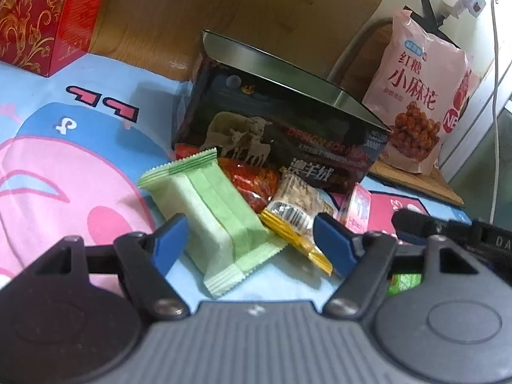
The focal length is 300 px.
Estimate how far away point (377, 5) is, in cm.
37.7
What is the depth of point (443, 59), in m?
0.401
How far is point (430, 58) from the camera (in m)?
0.399
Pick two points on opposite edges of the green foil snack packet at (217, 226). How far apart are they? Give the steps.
Physical size: about 8.1 cm
Endpoints: (169, 163), (251, 271)
Size in pixels = sqrt((251 - 169)^2 + (271 - 163)^2) = 136 px
